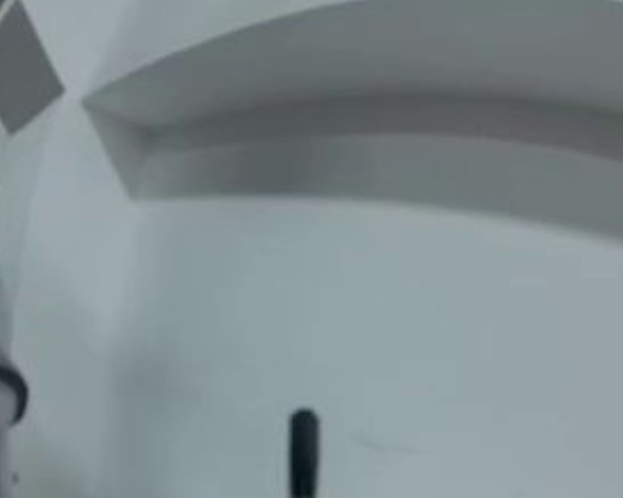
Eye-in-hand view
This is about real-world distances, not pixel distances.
[request] how far apart point (479, 265) and point (519, 234)
[reply] 0.057 m.
[request] How far away does point (499, 440) sit from the point where this was shot?
[reply] 0.298 m.
[request] Depth to point (606, 428), please.
[reply] 0.254 m.
[request] I need the actual distance from point (386, 229) to point (606, 428), not the on-screen one.
[reply] 0.331 m.
